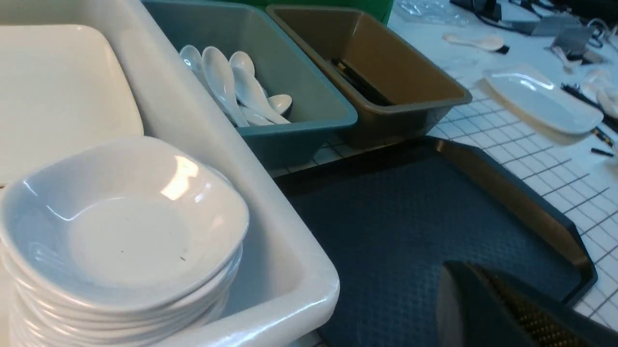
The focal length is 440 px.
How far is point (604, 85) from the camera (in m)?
1.013
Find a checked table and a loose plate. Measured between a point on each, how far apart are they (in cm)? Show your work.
Checked table: at (512, 149), depth ~ 76.8 cm
Loose plate: at (540, 98), depth ~ 93.8 cm
Difference in the image plane ~ 18.4 cm
Depth difference = 93.8 - 76.8 = 17.0 cm
Distance = sqrt(difference in the image plane**2 + depth difference**2) = sqrt(18.4**2 + 17.0**2) = 25.1 cm
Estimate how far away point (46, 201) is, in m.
0.263
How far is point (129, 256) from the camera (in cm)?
26.5
